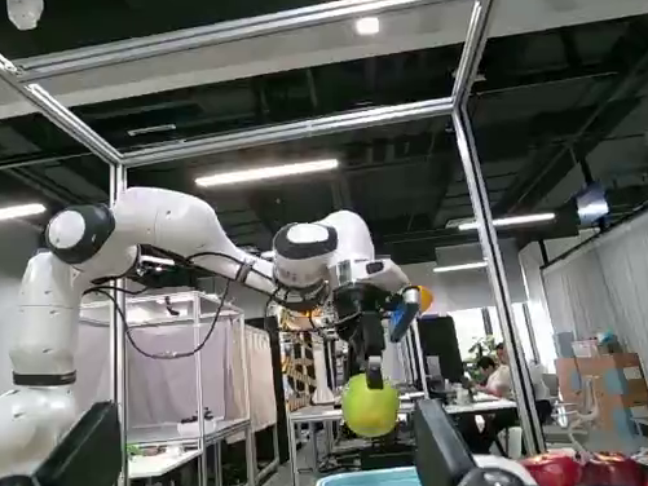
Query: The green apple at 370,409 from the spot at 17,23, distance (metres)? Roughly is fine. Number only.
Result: 2.1
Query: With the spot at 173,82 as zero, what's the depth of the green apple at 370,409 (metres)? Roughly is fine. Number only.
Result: -2.0
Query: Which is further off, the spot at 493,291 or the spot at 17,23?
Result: spot at 17,23
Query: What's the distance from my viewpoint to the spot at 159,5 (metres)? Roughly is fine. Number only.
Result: 2.8
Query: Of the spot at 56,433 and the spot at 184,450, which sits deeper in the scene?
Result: spot at 184,450
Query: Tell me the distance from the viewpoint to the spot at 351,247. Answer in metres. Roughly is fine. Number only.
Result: 0.8
